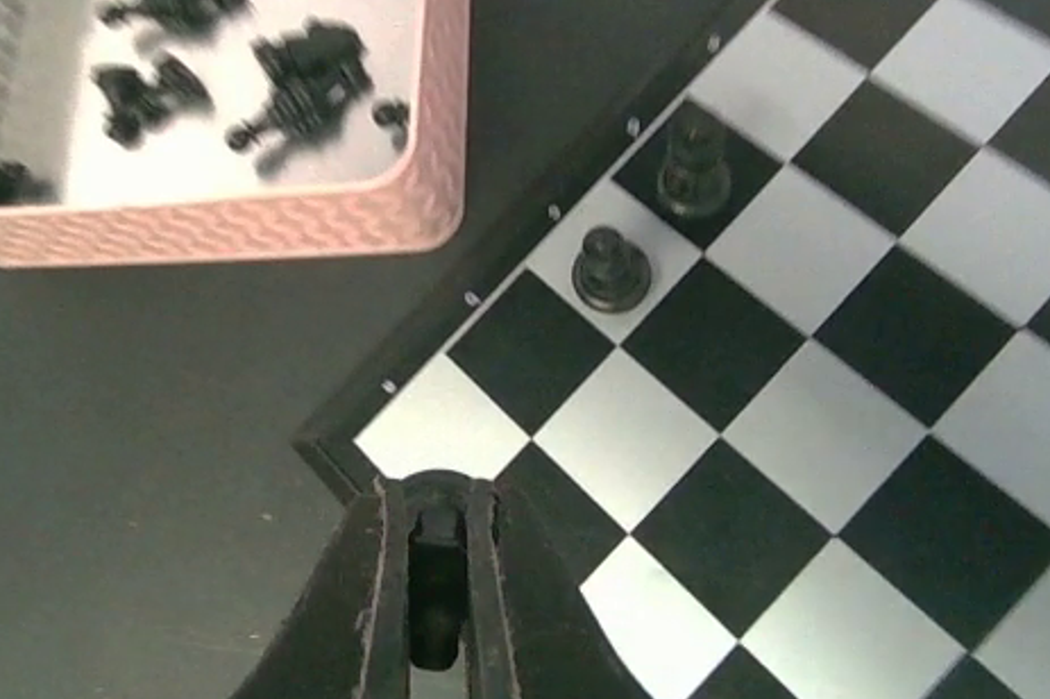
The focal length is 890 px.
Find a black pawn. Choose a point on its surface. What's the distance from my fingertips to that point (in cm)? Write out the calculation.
Where the fingertips would meet: pixel (433, 541), depth ≈ 9.6 cm
Black pawn: pixel (611, 268), depth ≈ 21.3 cm
Ahead = object depth - fingertip depth = 21.3 - 9.6 = 11.7 cm
Right of the fingertips ≈ 4.6 cm
Down from the fingertips ≈ -2.4 cm
Total distance = √(ahead² + right² + down²) = √(11.7² + 4.6² + (-2.4)²) = 12.8 cm
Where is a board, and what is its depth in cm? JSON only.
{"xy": [833, 479], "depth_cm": 19.8}
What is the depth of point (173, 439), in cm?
26.2
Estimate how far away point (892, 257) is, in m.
0.209
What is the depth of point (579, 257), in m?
0.222
